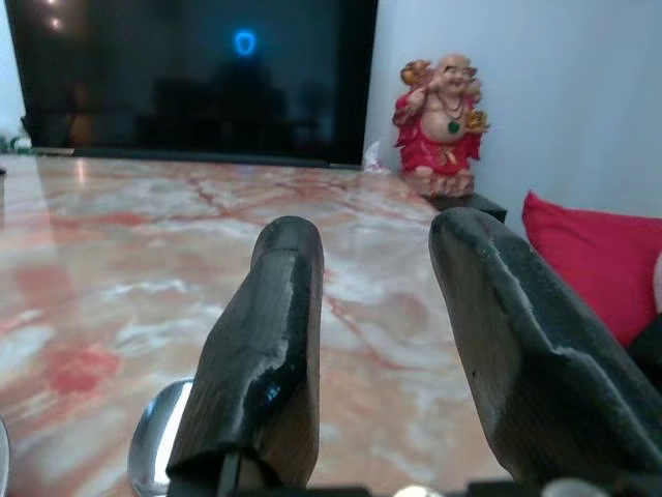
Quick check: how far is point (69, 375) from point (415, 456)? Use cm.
Straight line: 19.1cm.
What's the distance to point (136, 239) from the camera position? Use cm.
42.1cm.
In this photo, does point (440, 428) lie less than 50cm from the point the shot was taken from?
Yes
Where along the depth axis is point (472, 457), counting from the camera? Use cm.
Point (472, 457) sits about 19.7cm away.
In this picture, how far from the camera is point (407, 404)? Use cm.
About 22.7cm.
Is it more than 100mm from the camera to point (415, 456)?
Yes
